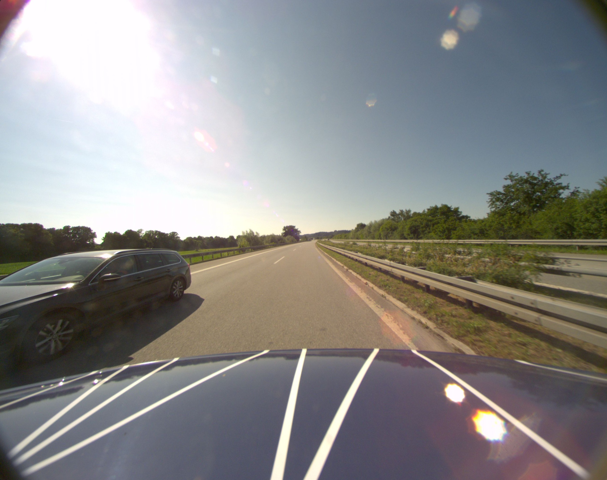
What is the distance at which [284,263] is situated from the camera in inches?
596

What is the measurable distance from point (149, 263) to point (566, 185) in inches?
1800

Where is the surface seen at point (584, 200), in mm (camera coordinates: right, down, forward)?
(18368, -2729, 13999)

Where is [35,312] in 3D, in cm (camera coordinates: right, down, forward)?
(-364, 95, 288)

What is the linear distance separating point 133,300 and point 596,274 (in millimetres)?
7945

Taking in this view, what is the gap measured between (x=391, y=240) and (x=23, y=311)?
42.8m

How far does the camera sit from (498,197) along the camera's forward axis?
33560mm

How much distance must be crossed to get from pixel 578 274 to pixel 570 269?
0.38ft

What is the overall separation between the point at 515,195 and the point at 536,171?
3.75m

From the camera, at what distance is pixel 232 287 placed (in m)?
7.85

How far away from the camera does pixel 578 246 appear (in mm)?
12301

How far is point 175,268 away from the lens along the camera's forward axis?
5866 millimetres

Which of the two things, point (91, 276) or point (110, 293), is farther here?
point (91, 276)

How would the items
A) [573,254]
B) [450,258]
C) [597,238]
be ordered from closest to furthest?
[450,258]
[573,254]
[597,238]

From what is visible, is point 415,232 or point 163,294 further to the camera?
point 415,232

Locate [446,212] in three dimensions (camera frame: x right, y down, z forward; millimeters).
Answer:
(43177, -9137, 64679)

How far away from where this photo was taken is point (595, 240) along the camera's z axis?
14.0 meters

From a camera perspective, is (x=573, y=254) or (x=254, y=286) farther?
(x=573, y=254)

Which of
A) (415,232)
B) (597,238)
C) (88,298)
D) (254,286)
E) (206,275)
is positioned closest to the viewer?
(88,298)

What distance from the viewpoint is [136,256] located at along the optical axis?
5.03 meters

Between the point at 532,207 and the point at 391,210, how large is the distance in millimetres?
50130

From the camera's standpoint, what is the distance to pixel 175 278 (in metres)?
5.59

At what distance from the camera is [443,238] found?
2887cm
